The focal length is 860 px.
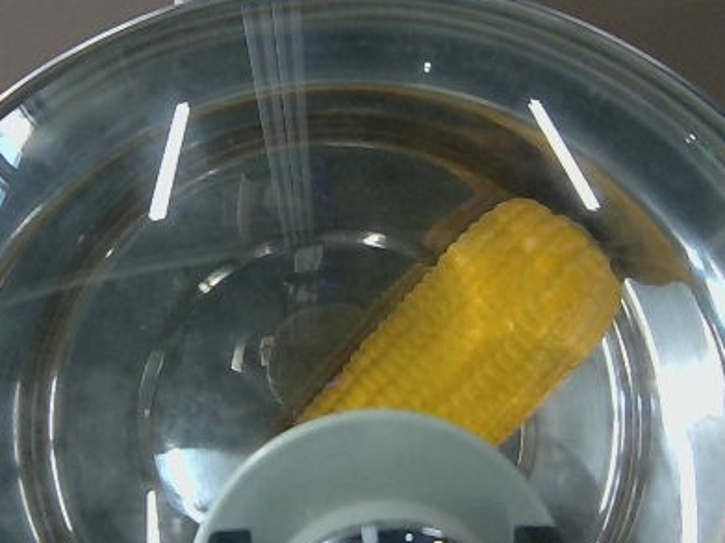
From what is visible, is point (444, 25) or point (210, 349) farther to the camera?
point (210, 349)

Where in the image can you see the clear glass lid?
(0, 369)

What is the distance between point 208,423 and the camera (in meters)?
0.277

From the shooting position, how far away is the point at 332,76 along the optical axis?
21.4cm

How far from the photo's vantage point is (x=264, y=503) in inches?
6.02

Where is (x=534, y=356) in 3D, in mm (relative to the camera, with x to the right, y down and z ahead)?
(47, 23, 235)

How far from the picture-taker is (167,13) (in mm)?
192

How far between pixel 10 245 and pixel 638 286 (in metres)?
0.164

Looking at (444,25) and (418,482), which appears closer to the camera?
(418,482)

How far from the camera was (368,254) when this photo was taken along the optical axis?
27.7 cm

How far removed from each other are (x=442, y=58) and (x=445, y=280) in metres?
0.066

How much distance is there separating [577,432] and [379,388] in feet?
0.247

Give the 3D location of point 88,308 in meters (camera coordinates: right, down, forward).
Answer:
(-0.076, 0.010, 0.234)

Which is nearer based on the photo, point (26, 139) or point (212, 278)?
point (26, 139)

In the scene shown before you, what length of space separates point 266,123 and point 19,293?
0.251 feet

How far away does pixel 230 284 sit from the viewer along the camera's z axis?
27.1 centimetres

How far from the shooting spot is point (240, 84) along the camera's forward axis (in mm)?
212

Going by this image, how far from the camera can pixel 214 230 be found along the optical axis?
9.94 inches
